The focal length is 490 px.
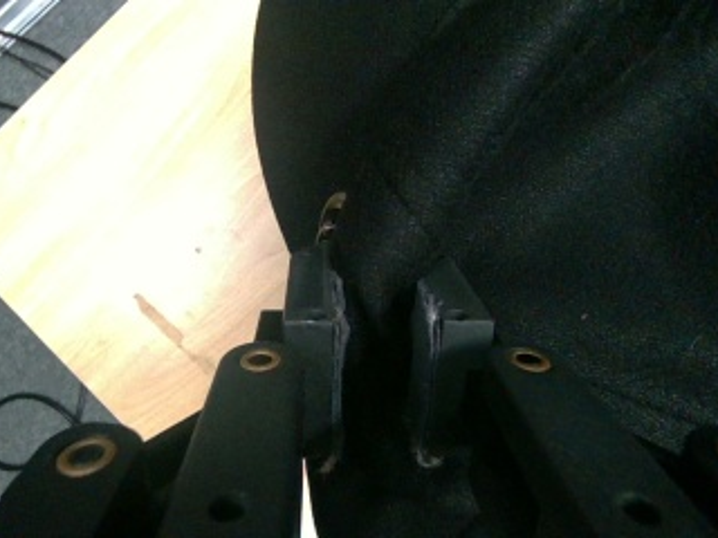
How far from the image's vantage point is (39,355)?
3.146ft

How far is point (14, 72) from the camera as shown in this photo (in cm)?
98.9

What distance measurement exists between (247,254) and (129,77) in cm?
18.3

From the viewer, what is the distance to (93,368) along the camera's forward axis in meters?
0.378

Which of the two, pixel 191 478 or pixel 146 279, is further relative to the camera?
pixel 146 279

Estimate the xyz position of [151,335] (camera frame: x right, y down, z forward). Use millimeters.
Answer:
(-169, 54, 382)

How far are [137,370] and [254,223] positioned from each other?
15.2 cm

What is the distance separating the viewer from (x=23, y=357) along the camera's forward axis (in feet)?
3.139

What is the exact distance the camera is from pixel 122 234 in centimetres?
38.7

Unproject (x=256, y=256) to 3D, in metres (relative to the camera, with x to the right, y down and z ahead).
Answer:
(-0.084, -0.010, 0.392)

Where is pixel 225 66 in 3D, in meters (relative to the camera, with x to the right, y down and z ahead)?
(-0.113, -0.171, 0.401)

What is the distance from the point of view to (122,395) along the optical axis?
377 millimetres

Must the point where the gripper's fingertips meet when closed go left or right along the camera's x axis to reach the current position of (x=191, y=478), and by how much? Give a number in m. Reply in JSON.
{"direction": "left", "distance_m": 0.019}

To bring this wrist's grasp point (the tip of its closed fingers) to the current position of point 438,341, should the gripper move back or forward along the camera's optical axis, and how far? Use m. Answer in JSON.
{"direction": "back", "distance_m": 0.033}

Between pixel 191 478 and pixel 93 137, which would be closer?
pixel 191 478

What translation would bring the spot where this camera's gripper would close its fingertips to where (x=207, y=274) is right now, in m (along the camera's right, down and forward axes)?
(-0.124, -0.003, 0.275)

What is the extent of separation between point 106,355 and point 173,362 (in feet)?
0.184

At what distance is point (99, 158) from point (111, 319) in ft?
0.444

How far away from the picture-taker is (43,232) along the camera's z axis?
0.385m

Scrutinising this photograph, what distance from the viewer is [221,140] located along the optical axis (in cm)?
39.6

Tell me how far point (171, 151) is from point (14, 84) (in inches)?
34.94

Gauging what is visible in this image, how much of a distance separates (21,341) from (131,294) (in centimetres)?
78.6

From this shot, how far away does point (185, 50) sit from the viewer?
15.73 inches

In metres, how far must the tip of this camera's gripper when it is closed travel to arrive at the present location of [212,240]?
0.304

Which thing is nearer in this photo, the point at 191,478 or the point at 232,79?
the point at 191,478
